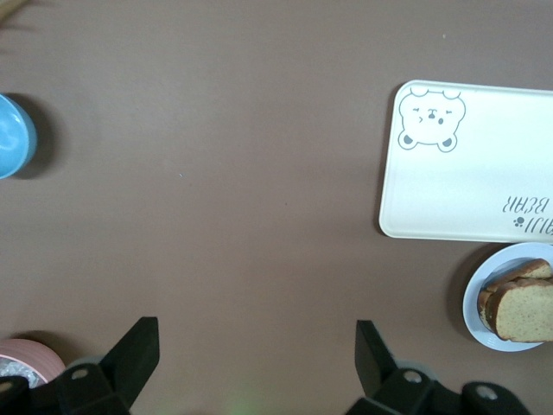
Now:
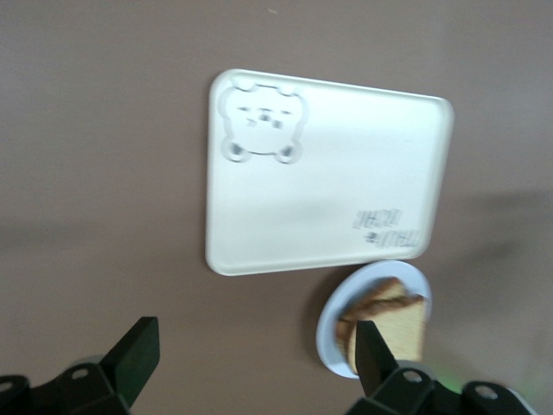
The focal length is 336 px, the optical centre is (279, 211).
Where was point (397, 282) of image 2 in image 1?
[543, 263]
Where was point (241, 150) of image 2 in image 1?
[412, 141]
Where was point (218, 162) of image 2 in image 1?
[394, 149]
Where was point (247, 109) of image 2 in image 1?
[420, 110]
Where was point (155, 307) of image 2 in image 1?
[337, 255]
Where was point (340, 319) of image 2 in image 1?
[484, 290]
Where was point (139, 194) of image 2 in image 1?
[337, 169]
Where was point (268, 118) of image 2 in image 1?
[434, 117]
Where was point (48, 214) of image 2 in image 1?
[281, 179]
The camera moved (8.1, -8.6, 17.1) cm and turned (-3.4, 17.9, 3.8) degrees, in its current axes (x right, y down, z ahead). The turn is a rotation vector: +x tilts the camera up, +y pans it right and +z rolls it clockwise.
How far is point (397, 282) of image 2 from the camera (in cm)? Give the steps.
In image 1: (543, 263)
Lens distortion: small
With the camera's turn undone = (543, 263) rotated by (3.4, -17.9, -3.8) degrees = (404, 224)
Parallax in y = 224 - 282 = -58 px
Pixels from centre = 224 - 211 = 13 px
Depth = (focal length * move down - pixels from centre * move ahead) / parallax = (336 * (-8.6) - 13 * 17.1) / (-58) = (-2889.6 - 222.3) / (-58) = -3111.9 / (-58) = 53.7 cm
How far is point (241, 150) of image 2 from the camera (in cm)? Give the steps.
In image 1: (412, 141)
Lens distortion: small
With the camera's turn undone = (412, 141) rotated by (3.4, -17.9, -3.8) degrees = (297, 120)
Parallax in x = 297 - 241 = 56 px
Pixels from centre = 297 - 279 = 18 px
Depth = (focal length * move right - pixels from centre * move ahead) / parallax = (336 * 8.1 - 18 * 17.1) / 56 = (2721.6 - 307.8) / 56 = 2413.8 / 56 = 43.1 cm
